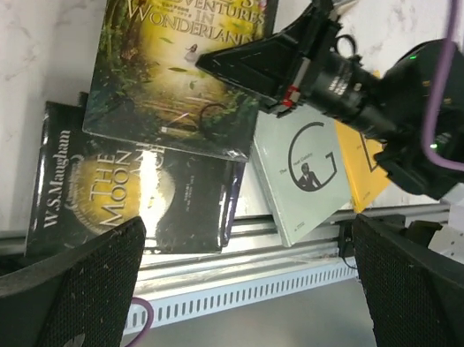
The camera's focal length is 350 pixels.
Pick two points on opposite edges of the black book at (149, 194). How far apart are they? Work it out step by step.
Actual size ≈ 22.6 cm
Endpoints: (37, 178), (234, 206)
Size in the image = sqrt((234 - 37)^2 + (206 - 178)^2) = 199 px
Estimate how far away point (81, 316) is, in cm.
9.1
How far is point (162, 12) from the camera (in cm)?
30.7
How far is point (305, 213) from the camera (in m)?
0.53
